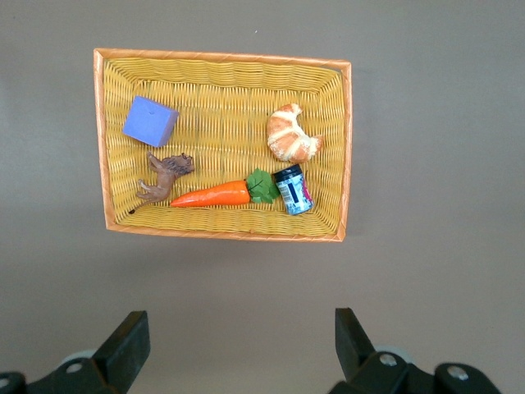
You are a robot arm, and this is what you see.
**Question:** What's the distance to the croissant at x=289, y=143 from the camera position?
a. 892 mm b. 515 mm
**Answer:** b

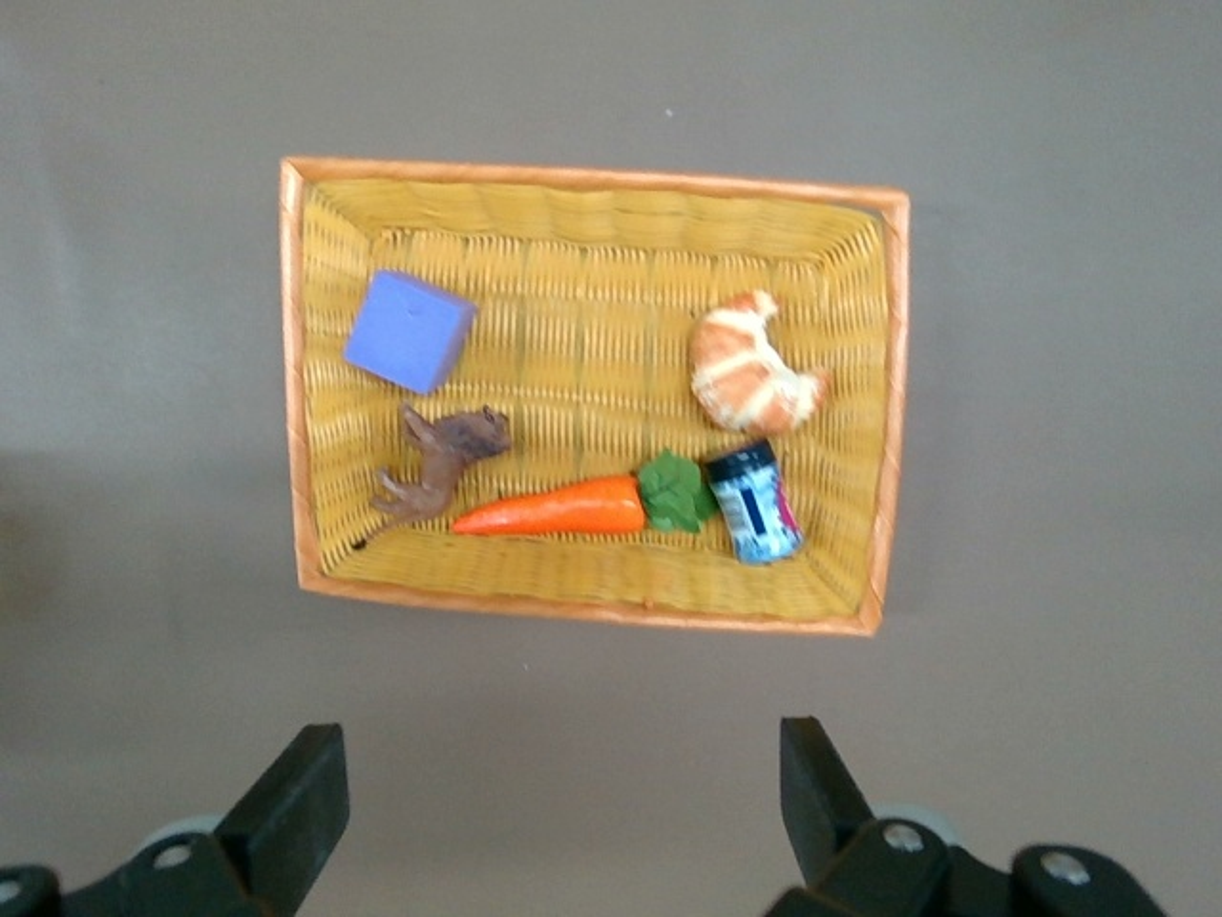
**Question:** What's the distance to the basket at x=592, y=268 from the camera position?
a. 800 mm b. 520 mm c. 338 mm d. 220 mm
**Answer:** b

